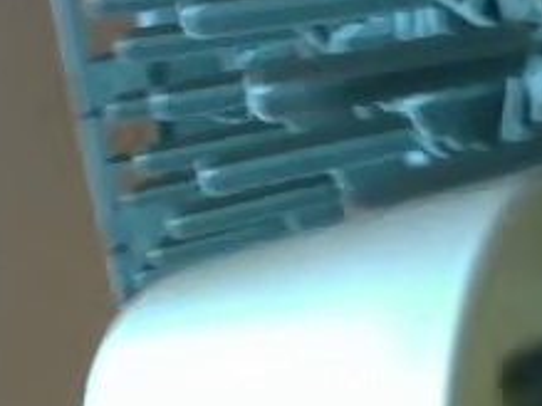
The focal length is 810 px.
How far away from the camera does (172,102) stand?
480 millimetres

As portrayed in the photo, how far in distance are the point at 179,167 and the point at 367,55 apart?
1.028 ft

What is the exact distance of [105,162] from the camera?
0.495m

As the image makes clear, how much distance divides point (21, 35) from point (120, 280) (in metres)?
0.158

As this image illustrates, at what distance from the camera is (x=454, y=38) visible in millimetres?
211

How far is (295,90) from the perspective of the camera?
193 mm

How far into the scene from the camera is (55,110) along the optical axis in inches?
21.47

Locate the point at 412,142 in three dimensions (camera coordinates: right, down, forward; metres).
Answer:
(0.051, -0.022, 0.288)

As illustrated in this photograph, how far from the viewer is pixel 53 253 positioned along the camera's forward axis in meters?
0.599

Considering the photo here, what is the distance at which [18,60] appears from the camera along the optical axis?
1.713 ft

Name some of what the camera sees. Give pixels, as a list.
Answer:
- white cup [350, 404]

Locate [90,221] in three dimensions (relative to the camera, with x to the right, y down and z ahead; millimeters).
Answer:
(-123, 15, 596)

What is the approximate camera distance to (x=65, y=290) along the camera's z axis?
2.022 feet
